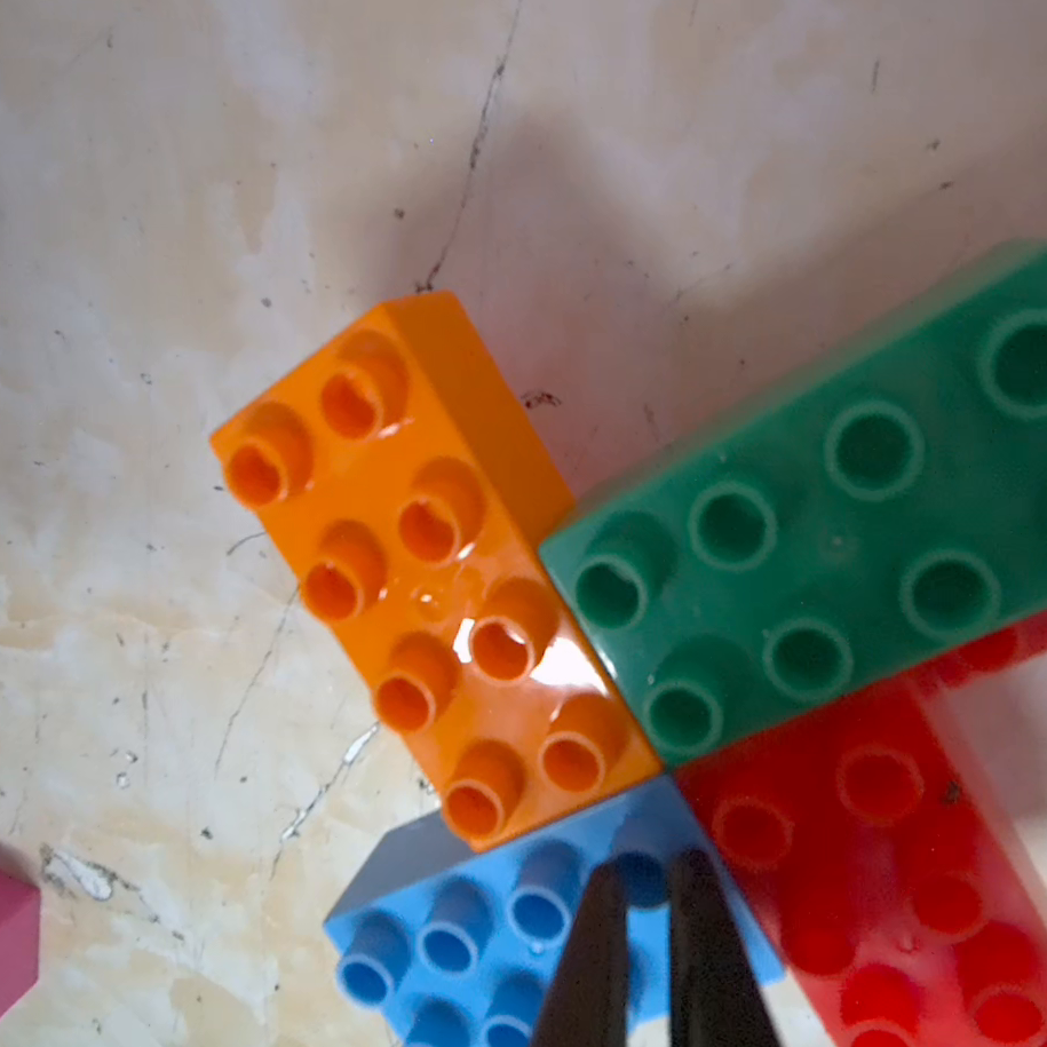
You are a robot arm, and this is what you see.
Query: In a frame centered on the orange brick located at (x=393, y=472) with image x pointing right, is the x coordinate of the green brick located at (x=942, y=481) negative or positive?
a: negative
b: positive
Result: b
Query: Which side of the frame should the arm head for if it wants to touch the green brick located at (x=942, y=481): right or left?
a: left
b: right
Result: b
